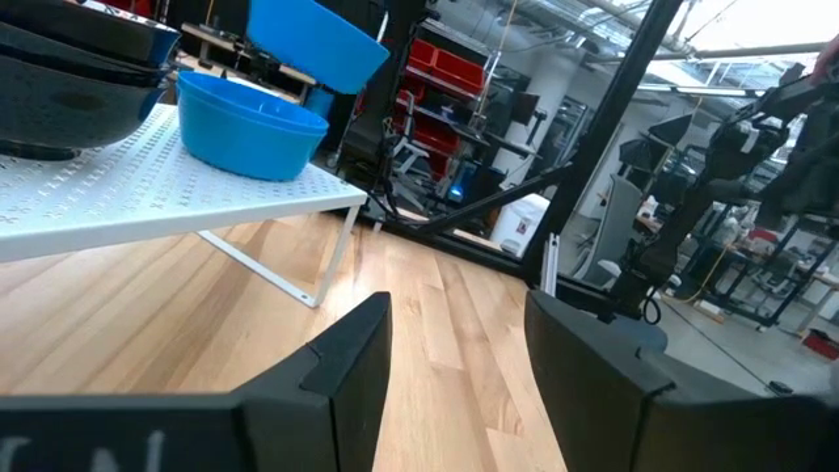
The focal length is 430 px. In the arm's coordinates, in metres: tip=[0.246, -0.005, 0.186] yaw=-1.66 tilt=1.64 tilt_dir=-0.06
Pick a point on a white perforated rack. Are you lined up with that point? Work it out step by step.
White perforated rack: at (135, 192)
Where the gripper would land if lowered vertically: below the image
Error right in the image ≈ -0.161 m
Error up in the image ≈ 0.130 m
Image right, in the arm's axes = (cos(yaw), sin(yaw)) = (cos(-1.66), sin(-1.66)) = (-0.089, -0.996)
Image up, in the arm's axes = (-sin(yaw), cos(yaw)) = (0.996, -0.089)
Move = error right × image right + error up × image up = -0.161 × (-0.089, -0.996) + 0.130 × (0.996, -0.089) = (0.144, 0.149) m
New position = tip + move = (0.246, -0.005) + (0.144, 0.149) = (0.390, 0.144) m
Length of the move = √(0.144² + 0.149²) = 0.207 m
Lined up (within 0.02 m)? 0.207 ≥ 0.02, so no
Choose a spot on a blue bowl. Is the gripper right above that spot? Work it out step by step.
Blue bowl: at (264, 151)
Where the gripper would land if lowered vertically: below the image
Error right in the image ≈ -0.136 m
Error up in the image ≈ 0.237 m
Image right, in the arm's axes = (cos(yaw), sin(yaw)) = (cos(-1.66), sin(-1.66)) = (-0.089, -0.996)
Image up, in the arm's axes = (-sin(yaw), cos(yaw)) = (0.996, -0.089)
Move = error right × image right + error up × image up = -0.136 × (-0.089, -0.996) + 0.237 × (0.996, -0.089) = (0.248, 0.114) m
New position = tip + move = (0.246, -0.005) + (0.248, 0.114) = (0.494, 0.109) m
Length of the move = √(0.248² + 0.114²) = 0.273 m
Lined up (within 0.02 m)? 0.273 ≥ 0.02, so no
